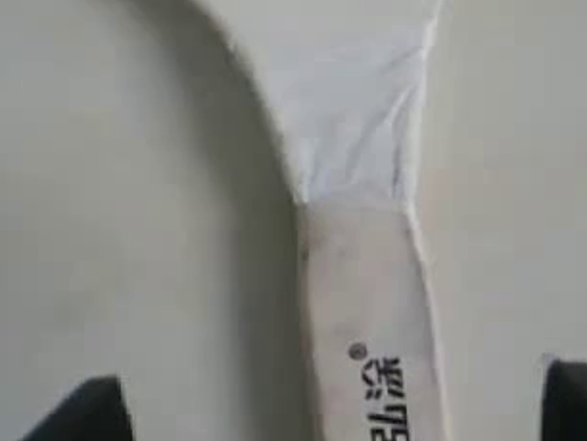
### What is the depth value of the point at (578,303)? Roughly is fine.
roughly 0.18 m

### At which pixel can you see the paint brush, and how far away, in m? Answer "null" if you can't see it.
(361,154), 0.17 m

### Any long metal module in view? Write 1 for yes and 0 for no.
0

